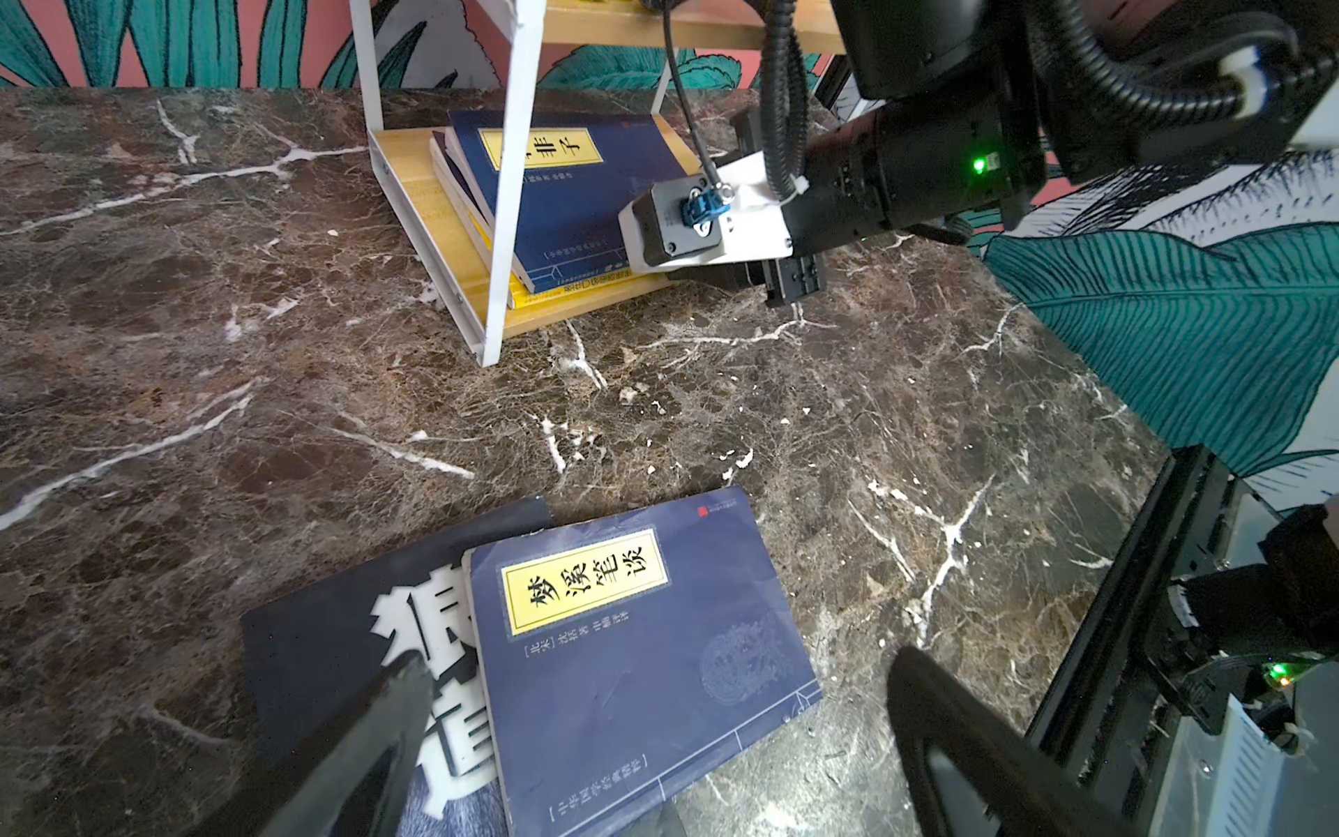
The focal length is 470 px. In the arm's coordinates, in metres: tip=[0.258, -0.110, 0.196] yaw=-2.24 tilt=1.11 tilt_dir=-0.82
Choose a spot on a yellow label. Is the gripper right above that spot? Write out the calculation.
Yellow label: at (565, 585)
Where the gripper would land: (552, 726)
Error right in the image ~ 0.000 m
Error up in the image ~ 0.060 m
Image right, in the arm's axes = (cos(yaw), sin(yaw)) = (cos(-2.24), sin(-2.24)) = (-0.620, -0.784)
Image up, in the arm's axes = (-sin(yaw), cos(yaw)) = (0.784, -0.620)
Move = error right * image right + error up * image up = 0.000 * (-0.620, -0.784) + 0.060 * (0.784, -0.620) = (0.047, -0.037) m
Target = tip + move = (0.258, -0.110) + (0.047, -0.037) = (0.305, -0.147) m
Distance to move = sqrt(0.047**2 + (-0.037)**2) = 0.060 m
Lined up (within 0.02 m)? 0.060 >= 0.02, so no
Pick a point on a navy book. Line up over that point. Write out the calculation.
Navy book: at (597, 158)
Where the gripper would land: (552, 726)
Error right in the image ~ -0.011 m, ignoring height (the point only appears right of the landing spot because of the viewpoint)
Error up in the image ~ 0.347 m
Image right, in the arm's axes = (cos(yaw), sin(yaw)) = (cos(-2.24), sin(-2.24)) = (-0.620, -0.784)
Image up, in the arm's axes = (-sin(yaw), cos(yaw)) = (0.784, -0.620)
Move = error right * image right + error up * image up = -0.011 * (-0.620, -0.784) + 0.347 * (0.784, -0.620) = (0.279, -0.207) m
Target = tip + move = (0.258, -0.110) + (0.279, -0.207) = (0.537, -0.317) m
Distance to move = sqrt(0.279**2 + (-0.207)**2) = 0.347 m
Lined up before the move (within 0.02 m)? 0.347 >= 0.02, so no
